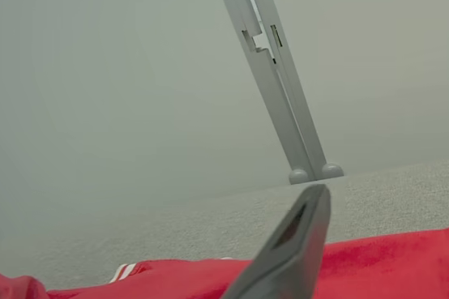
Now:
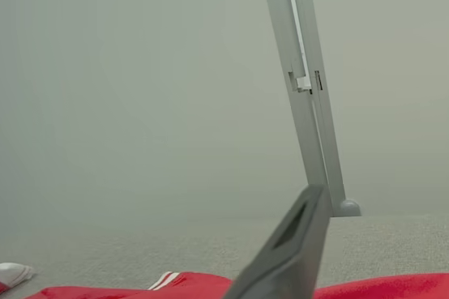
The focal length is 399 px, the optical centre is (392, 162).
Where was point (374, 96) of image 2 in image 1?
[341, 46]
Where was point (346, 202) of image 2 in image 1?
[327, 165]
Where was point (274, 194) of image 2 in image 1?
[249, 165]
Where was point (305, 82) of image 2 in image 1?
[263, 40]
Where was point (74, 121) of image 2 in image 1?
[20, 115]
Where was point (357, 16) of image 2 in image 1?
out of view
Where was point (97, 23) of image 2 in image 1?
[22, 1]
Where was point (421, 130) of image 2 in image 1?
[396, 78]
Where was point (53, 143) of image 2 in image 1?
[3, 141]
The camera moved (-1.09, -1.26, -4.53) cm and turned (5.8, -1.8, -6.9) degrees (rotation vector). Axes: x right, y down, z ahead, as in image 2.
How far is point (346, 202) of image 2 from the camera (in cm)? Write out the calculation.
In image 1: (327, 165)
Lens distortion: small
Without the rotation = (327, 165) rotated by (-5.8, 1.8, 6.9) degrees = (337, 198)
Disparity in x = 337 − 346 = -9 px, too small to triangulate
Depth by eye ≈ 80.4 cm
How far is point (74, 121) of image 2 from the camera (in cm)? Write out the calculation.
In image 1: (20, 115)
Lens distortion: too large to triangulate
Depth by eye ≈ 81.0 cm
